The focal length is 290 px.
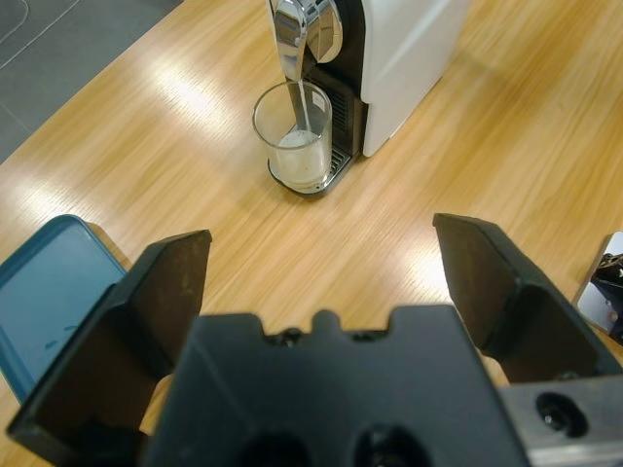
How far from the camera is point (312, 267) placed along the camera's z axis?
32.9 centimetres

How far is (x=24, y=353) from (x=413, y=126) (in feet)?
1.756

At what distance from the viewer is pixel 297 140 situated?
33.1 centimetres

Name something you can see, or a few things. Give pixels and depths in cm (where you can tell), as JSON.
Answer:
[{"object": "teal tray", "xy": [44, 286], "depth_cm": 33.8}, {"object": "clear glass tumbler", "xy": [293, 136]}]

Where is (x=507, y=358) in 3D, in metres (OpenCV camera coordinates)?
(0.055, 0.031, 0.083)

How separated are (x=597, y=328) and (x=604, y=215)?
0.131 metres

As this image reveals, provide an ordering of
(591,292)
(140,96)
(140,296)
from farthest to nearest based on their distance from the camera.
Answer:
1. (140,96)
2. (591,292)
3. (140,296)

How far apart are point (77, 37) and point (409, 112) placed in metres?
2.074

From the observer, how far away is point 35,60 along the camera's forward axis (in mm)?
1480

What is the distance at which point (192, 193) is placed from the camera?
362 millimetres

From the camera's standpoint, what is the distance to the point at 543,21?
40.6 cm

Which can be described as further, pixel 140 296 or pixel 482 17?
pixel 482 17

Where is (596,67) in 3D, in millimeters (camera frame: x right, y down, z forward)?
(382, -254, 379)

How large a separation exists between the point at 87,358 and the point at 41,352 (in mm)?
375

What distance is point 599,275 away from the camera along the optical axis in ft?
0.961

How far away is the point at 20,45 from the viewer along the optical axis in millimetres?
1530

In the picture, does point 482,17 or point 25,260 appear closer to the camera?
point 25,260

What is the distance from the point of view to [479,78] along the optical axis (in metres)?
0.384
